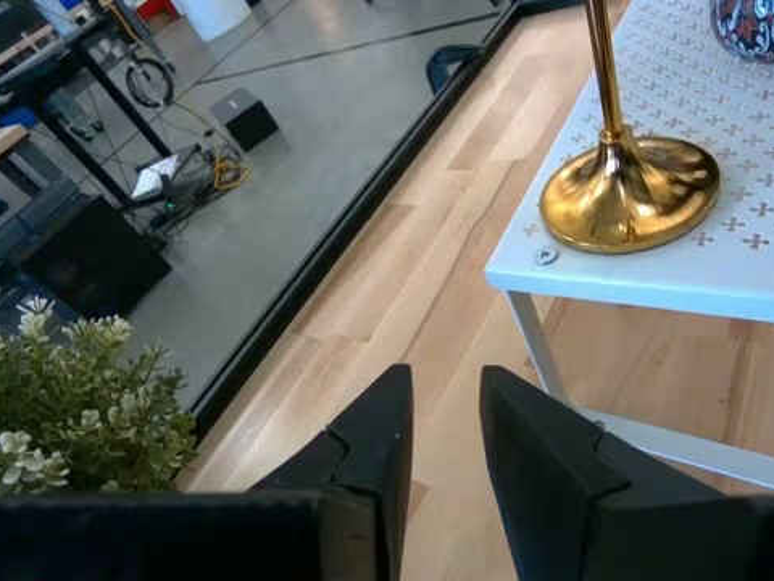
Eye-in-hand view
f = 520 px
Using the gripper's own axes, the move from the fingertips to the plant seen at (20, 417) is 19 centimeters left, 9 centimeters down and 12 centimeters forward.
